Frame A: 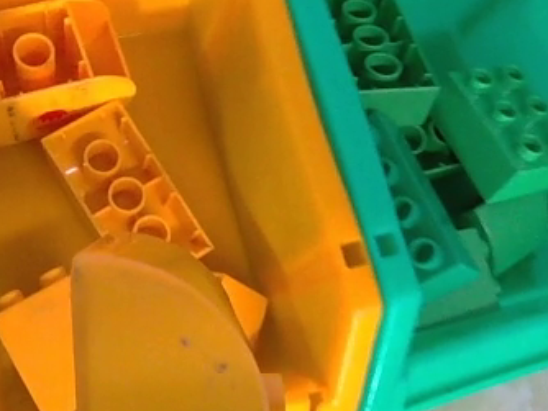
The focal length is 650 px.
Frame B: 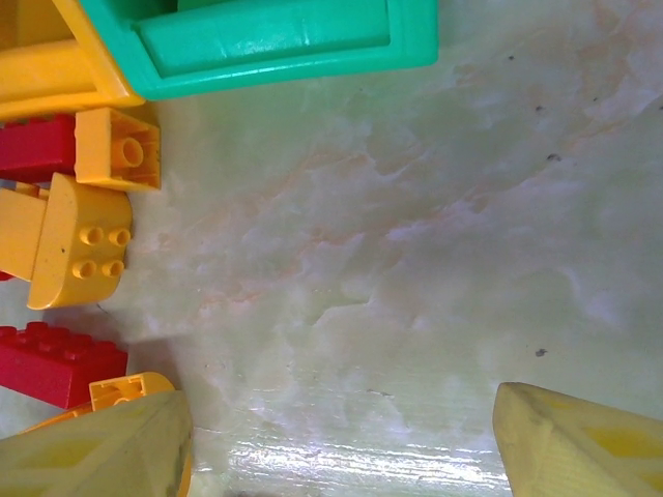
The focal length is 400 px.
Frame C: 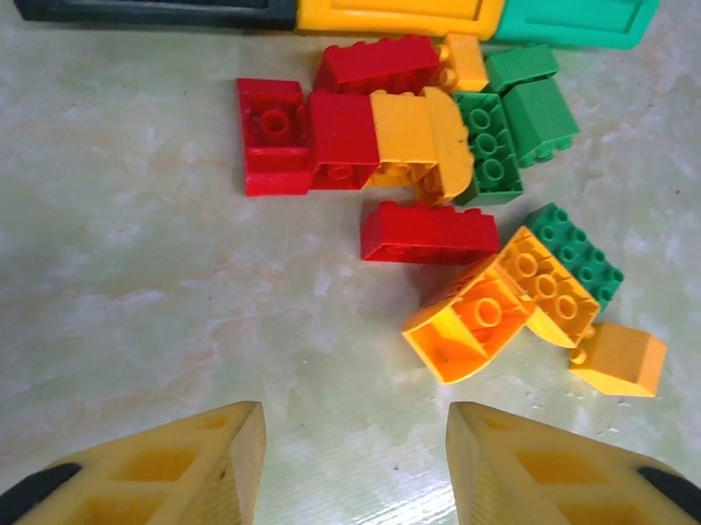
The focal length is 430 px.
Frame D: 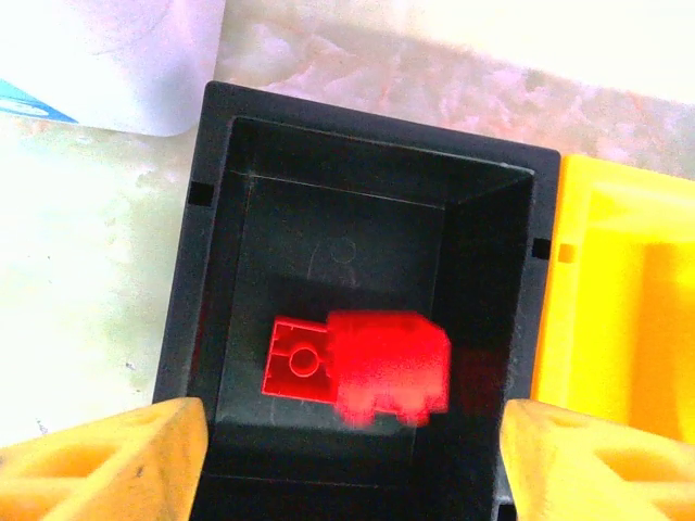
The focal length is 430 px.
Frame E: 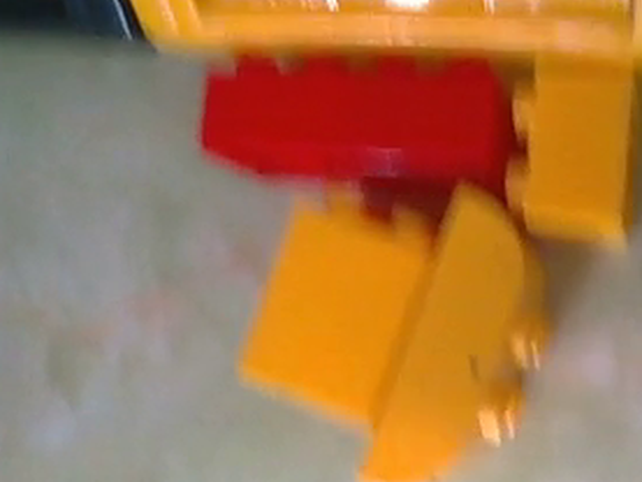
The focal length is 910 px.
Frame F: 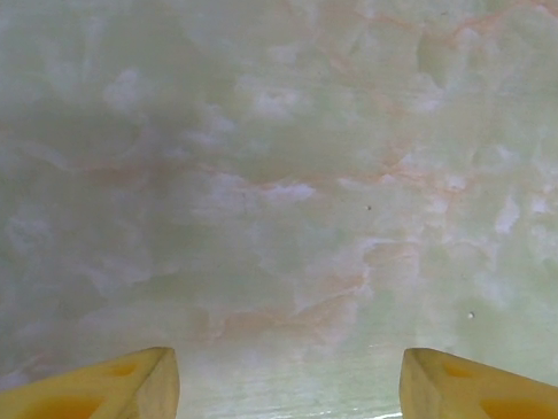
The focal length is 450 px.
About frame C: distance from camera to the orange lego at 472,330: 20 cm
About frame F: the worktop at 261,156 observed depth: 15 cm
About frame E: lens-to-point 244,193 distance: 23 cm
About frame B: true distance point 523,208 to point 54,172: 21 cm
